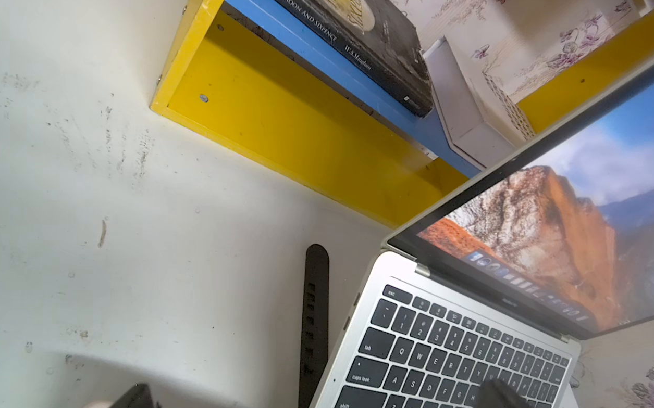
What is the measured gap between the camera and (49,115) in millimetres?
270

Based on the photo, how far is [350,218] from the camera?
46.1 cm

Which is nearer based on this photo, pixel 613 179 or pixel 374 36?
pixel 613 179

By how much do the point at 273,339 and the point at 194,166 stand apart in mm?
170

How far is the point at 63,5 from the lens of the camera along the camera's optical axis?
321 millimetres

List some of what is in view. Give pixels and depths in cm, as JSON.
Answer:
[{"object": "keyboard", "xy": [449, 366], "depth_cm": 26.4}]

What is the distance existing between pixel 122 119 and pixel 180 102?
56 millimetres

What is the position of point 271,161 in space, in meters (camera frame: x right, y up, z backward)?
(-0.064, 0.045, -0.397)

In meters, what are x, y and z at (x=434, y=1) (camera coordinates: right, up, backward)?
(0.158, 0.281, -0.518)

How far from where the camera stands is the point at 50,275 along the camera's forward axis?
0.745 ft

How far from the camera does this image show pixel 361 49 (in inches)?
12.33

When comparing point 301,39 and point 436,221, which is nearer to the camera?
point 436,221

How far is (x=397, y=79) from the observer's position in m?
0.337

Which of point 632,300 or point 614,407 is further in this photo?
point 614,407

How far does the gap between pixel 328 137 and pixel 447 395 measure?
328 millimetres

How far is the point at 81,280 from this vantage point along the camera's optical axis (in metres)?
0.237

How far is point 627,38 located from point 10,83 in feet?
2.363

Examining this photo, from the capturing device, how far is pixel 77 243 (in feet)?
0.802
